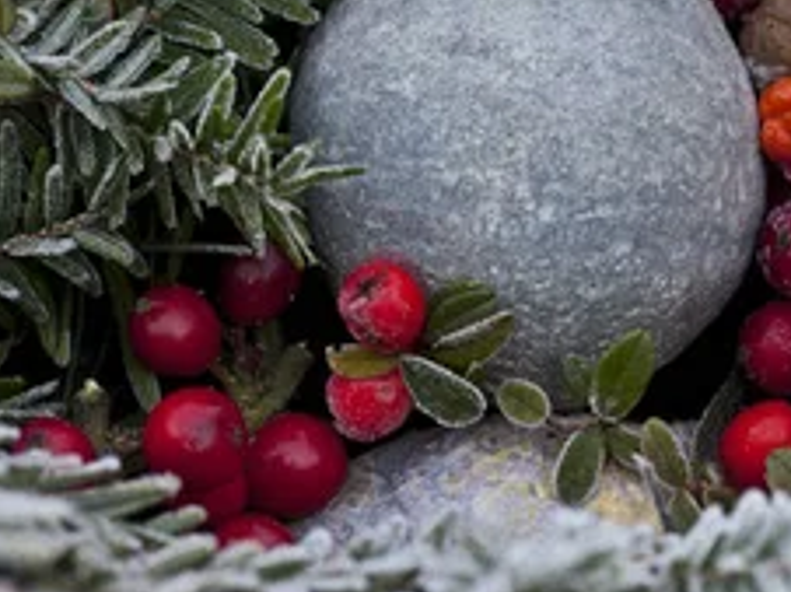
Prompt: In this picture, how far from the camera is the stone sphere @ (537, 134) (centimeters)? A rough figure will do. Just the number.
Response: 30

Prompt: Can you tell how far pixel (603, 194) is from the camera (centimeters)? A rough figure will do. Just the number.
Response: 30

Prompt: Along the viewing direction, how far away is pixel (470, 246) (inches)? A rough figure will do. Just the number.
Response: 12

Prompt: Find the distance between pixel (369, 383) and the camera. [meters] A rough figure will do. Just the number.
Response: 0.30

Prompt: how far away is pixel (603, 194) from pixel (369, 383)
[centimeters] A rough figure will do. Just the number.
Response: 3

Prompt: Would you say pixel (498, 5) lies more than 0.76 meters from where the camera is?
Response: no

